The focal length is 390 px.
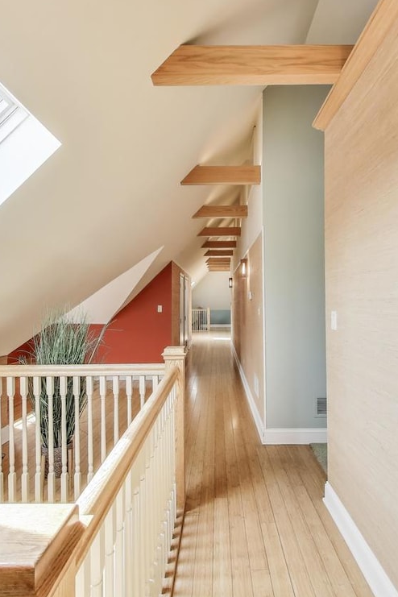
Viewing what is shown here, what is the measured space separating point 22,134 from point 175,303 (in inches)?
197

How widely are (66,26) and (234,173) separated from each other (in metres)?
2.50

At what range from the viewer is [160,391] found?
170cm

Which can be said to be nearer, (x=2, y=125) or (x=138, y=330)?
(x=2, y=125)

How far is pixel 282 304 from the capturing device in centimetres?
353

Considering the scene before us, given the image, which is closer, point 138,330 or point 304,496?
point 304,496

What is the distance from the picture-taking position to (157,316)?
656 centimetres

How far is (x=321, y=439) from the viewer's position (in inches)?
136

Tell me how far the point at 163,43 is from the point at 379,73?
1078 mm

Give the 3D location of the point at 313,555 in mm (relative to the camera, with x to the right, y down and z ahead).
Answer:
(584, 1312, 1975)

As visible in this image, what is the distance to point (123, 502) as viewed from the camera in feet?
3.53

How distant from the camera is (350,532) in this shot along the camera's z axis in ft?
6.56

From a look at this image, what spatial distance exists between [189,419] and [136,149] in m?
2.83

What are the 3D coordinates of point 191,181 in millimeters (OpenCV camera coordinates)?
(-69, -1160, 3938)

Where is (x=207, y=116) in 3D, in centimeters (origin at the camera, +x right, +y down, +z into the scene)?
(7, -147, 320)

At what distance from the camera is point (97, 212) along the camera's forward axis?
2.99 meters

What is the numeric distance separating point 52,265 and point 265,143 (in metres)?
2.12

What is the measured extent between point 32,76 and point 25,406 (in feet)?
6.40

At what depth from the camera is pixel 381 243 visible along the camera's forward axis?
1633mm

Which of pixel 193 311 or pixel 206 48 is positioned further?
pixel 193 311

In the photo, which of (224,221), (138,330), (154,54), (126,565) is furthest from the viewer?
(224,221)

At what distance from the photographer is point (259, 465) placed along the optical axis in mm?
3065

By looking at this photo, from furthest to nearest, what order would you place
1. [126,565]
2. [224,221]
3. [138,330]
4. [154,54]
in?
[224,221], [138,330], [154,54], [126,565]
